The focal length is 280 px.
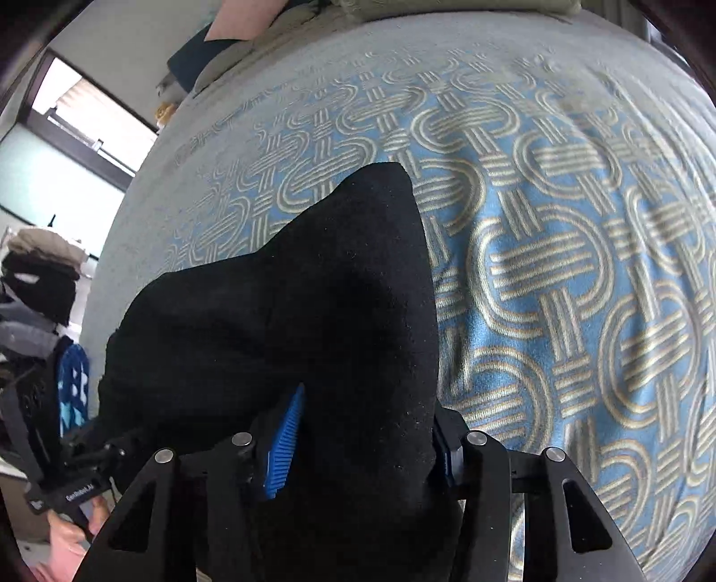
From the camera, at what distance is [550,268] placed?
0.111 m

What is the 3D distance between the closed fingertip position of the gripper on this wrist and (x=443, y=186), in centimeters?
12.6

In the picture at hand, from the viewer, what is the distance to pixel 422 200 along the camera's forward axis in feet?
0.499

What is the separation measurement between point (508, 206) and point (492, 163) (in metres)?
0.036

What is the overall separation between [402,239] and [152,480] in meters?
0.140

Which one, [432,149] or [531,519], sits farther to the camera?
[432,149]

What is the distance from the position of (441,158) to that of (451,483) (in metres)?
0.178

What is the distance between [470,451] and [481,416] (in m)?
0.038

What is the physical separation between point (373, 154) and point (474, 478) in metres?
0.207

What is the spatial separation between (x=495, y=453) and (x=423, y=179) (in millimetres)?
155

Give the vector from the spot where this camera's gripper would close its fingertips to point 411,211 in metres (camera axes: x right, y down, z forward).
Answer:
(0.027, -0.090, 0.007)

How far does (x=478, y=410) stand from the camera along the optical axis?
0.360ft

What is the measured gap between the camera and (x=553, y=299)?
0.351ft

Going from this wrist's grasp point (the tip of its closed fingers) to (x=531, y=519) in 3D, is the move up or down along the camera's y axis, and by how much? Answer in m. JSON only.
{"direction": "down", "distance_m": 0.024}

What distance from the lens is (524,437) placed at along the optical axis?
9.7 centimetres

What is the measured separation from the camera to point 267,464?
7.2 centimetres

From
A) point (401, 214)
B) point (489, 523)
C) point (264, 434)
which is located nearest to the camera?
point (489, 523)

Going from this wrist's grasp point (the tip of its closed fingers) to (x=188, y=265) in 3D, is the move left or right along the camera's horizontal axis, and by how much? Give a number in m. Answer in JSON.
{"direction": "left", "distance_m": 0.178}

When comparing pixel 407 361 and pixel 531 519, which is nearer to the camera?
pixel 531 519

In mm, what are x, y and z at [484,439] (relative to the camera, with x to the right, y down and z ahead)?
(42, 43, 78)

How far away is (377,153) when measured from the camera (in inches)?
7.15

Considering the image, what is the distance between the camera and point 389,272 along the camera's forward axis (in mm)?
123

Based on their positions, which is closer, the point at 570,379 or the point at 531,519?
the point at 531,519

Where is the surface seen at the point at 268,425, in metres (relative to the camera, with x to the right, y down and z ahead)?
(-0.032, 0.040, 0.088)

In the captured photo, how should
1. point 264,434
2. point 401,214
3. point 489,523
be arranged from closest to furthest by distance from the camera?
point 489,523, point 264,434, point 401,214

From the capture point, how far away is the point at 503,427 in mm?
103

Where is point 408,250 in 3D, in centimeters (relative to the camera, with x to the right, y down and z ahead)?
(2.4, -3.0, 12.6)
